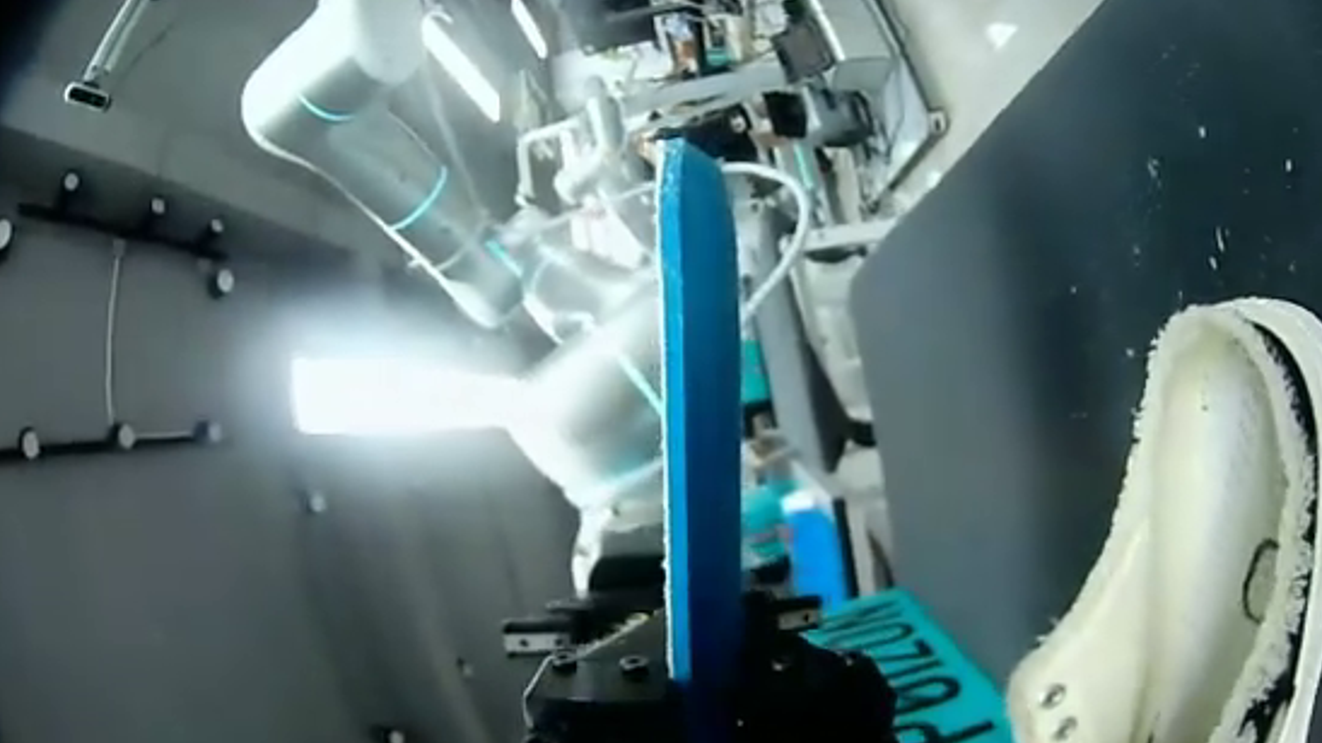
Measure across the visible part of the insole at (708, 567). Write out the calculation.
True span ≈ 1.2 cm
Opposite edges: (666, 568), (741, 567)
Apparent span = √((741 − 666)² + (568 − 567)²) = 75 px
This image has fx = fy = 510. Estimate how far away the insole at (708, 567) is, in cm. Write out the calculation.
Distance = focal length × true span ÷ apparent span = 510 × 1.2 ÷ 75 = 8.2 cm
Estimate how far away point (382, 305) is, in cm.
275.3
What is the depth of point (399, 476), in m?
2.876
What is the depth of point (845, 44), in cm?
133.6
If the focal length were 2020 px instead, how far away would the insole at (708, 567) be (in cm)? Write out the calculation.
Distance = focal length × true span ÷ apparent span = 2020 × 1.2 ÷ 75 = 32.3 cm
